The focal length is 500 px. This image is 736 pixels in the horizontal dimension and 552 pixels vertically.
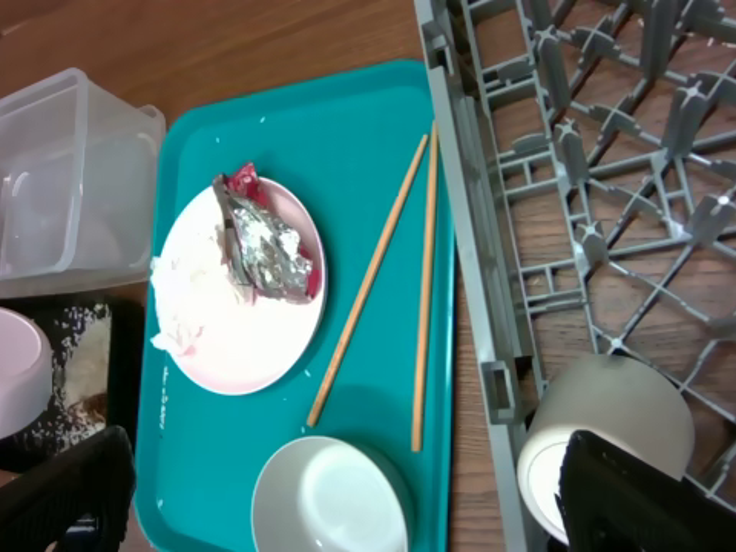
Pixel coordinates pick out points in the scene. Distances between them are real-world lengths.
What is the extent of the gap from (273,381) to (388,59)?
0.903 feet

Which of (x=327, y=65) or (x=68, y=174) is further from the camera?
(x=68, y=174)

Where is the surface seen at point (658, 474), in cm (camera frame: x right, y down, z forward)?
(4.3, 3.0, 7.6)

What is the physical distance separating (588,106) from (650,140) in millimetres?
45

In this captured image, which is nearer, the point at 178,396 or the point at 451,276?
the point at 451,276

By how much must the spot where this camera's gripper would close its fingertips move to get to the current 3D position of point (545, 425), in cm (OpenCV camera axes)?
(8.2, 3.1, 12.6)

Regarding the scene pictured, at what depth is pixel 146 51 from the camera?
54.6 cm

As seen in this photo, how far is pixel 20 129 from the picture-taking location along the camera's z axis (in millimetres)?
525

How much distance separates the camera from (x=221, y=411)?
17.05 inches

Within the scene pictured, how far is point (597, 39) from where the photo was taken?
30.1 cm

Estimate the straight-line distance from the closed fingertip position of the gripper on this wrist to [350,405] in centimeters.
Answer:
29.1

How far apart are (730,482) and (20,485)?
329mm

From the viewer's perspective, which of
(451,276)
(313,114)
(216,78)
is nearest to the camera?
(451,276)

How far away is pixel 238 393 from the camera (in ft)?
1.33

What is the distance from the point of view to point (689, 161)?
0.951 feet

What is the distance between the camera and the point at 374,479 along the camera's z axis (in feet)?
1.17

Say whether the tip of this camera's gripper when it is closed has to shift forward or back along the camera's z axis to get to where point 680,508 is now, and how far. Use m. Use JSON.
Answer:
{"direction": "back", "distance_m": 0.029}

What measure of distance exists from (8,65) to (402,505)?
0.80m

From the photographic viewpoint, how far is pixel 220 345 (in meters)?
0.44

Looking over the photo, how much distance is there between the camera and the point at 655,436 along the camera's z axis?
0.21 meters

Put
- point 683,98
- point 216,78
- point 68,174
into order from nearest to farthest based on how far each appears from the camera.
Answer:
point 683,98, point 216,78, point 68,174

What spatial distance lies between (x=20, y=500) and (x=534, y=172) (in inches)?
12.89

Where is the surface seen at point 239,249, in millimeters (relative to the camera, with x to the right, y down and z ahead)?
(-98, -20, 375)

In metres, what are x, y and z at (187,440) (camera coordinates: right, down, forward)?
(-0.165, 0.151, 0.447)

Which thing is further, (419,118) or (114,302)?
(114,302)

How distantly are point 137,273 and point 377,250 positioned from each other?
0.26 meters

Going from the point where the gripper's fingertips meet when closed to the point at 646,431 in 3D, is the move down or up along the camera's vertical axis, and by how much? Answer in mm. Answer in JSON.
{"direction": "down", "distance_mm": 30}
